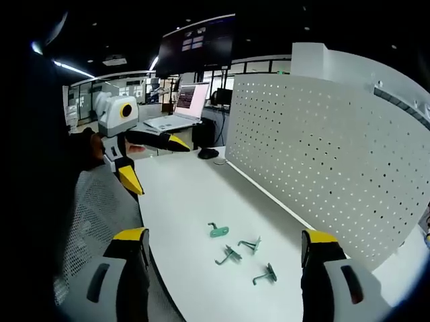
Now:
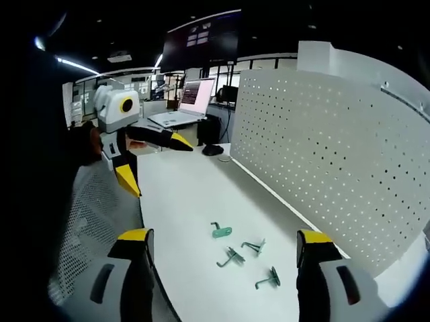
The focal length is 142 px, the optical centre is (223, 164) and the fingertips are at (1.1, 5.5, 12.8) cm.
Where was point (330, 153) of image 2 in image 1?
[321, 154]
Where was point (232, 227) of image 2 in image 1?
[229, 227]
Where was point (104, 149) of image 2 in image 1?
[106, 152]
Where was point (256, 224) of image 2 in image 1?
[251, 223]
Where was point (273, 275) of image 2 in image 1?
[270, 271]
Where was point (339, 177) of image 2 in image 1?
[330, 176]
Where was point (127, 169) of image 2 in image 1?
[130, 169]
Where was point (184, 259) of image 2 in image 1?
[183, 258]
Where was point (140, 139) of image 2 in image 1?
[139, 143]
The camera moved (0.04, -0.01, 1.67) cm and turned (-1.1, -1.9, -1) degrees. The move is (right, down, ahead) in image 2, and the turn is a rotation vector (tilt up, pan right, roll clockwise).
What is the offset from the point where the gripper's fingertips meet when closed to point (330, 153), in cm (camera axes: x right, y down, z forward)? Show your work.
In image 1: (321, 154)
Lens distortion: too large to triangulate
Depth by eye ≈ 24.8 cm
Right of the camera ≈ 23.6 cm
Down from the camera ≈ -2.3 cm
From the fingertips = (right, down, depth) - fingertips = (23.6, -2.3, 24.8) - (1.1, 5.5, 12.8) = (22.5, -7.8, 12.0) cm
Between the fingers? no
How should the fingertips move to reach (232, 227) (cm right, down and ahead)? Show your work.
In image 1: (229, 227)
Lens distortion: small
Without the rotation = (229, 227) rotated by (1.1, 1.9, 1) degrees = (233, 224)
Shift in y = 224 - 227 = -3 px, too small to triangulate
Depth by eye ≈ 30.4 cm
Right of the camera ≈ 2.1 cm
Down from the camera ≈ 14.5 cm
From the fingertips = (right, down, depth) - fingertips = (2.1, 14.5, 30.4) - (1.1, 5.5, 12.8) = (1.0, 9.0, 17.6) cm
Between the fingers? no
